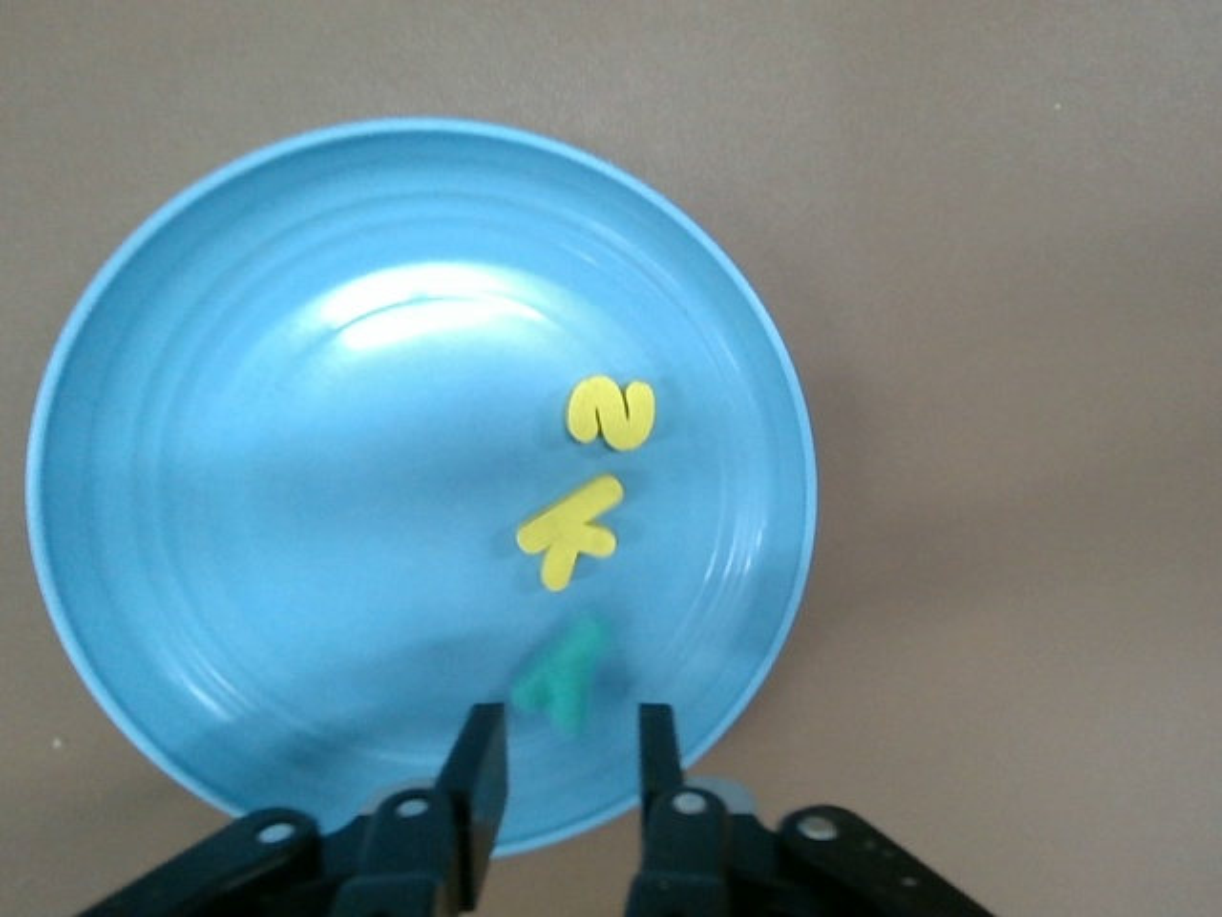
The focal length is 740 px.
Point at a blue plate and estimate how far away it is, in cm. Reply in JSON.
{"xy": [298, 440], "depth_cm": 19.8}
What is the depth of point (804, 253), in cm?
21.9
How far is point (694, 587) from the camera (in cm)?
22.0
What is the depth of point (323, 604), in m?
0.206
